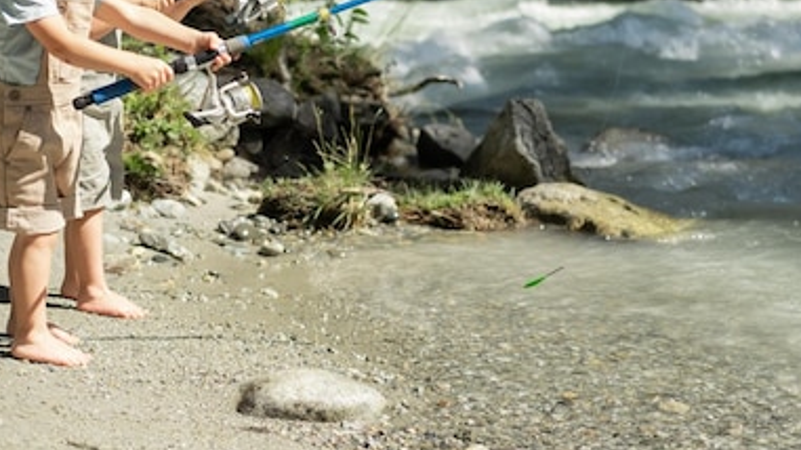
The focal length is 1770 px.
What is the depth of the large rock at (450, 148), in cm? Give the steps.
Edges: (415, 143), (477, 143)
True span ≈ 35.9 cm
Span in the image = 477 − 415 = 62 px
Depth = focal length × true span / span in the image = 1770 × 35.9 / 62 = 1024.9 cm
